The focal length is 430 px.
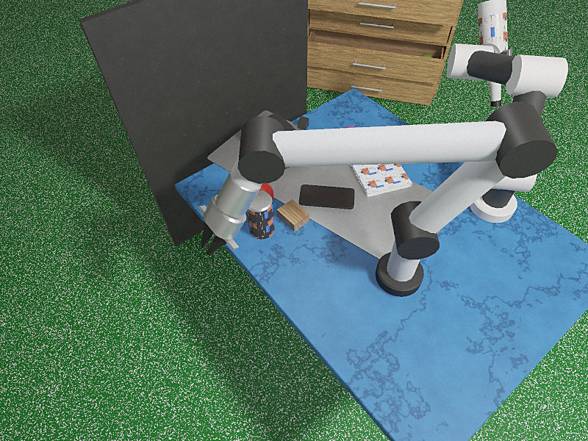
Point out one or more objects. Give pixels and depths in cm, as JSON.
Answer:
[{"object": "can", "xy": [261, 216], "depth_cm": 102.7}, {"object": "phone", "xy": [327, 196], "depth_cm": 117.7}, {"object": "block", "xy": [293, 214], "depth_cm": 111.5}]

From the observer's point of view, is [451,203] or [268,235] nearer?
[451,203]

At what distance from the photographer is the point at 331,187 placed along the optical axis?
119.8 cm

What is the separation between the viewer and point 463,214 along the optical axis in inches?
45.12

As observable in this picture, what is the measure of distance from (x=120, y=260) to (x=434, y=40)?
1834 millimetres

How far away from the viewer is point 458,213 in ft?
2.584

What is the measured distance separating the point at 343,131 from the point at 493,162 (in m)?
0.248

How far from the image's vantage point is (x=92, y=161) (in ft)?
7.116

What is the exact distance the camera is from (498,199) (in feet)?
3.567

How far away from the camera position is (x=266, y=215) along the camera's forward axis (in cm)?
103.3

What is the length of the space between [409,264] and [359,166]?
0.405 m

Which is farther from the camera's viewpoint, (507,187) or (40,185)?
(40,185)

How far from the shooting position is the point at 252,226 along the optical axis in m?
1.066

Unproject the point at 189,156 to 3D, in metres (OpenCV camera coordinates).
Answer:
(-0.382, -0.235, 1.565)

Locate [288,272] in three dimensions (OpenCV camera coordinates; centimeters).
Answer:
(-1.3, 12.6, 104.7)

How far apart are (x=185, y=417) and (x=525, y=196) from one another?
1.715 metres

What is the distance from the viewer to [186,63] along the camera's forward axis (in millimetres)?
1317

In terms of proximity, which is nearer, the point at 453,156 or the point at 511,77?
the point at 453,156
